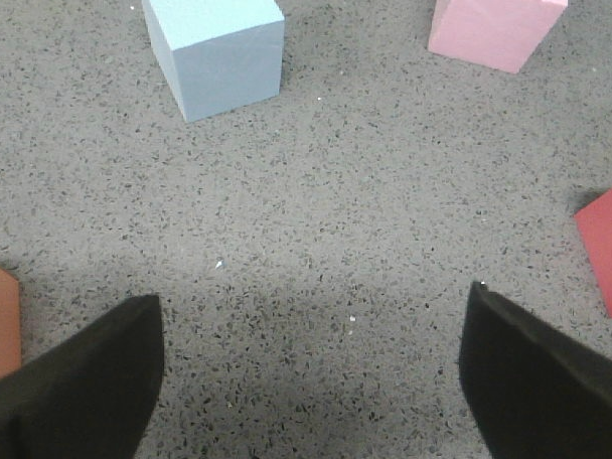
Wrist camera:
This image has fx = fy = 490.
Operator: depth check: point [479, 448] beyond point [145, 43]? True or false?
Robot: false
Operator: How far does point [457, 115] lie from the point of view of this shot? (Unit: centimetres)
Robot: 31.1 centimetres
Operator: Tell me the distance between the camera and point [548, 236]. (Unit: centimetres)
Robot: 28.4 centimetres
Operator: For this image, determine the depth of point [318, 121]. (Unit: centimetres)
Robot: 29.9 centimetres
Operator: Estimate how far point [318, 121] lies from point [548, 236] in the physical scene. (Unit: centimetres)
Robot: 15.0 centimetres
Operator: is the camera less than 20 centimetres away from point [383, 57]
True or false?
Robot: false
